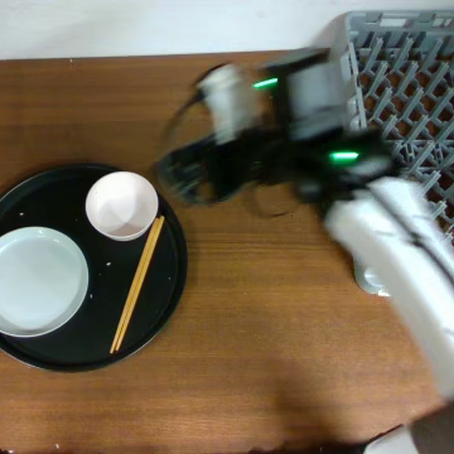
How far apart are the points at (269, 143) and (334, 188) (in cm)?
12.8
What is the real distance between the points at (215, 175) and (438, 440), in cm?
32.2
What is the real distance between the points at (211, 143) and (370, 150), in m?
0.172
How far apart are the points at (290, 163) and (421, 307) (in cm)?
17.0
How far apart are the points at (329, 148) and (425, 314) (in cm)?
15.9
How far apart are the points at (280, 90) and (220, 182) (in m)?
0.126
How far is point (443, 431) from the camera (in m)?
0.442
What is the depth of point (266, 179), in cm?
61.3
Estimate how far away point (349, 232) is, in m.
0.496
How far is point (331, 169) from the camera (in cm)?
49.0
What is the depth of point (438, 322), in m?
0.434
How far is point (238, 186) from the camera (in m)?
0.648
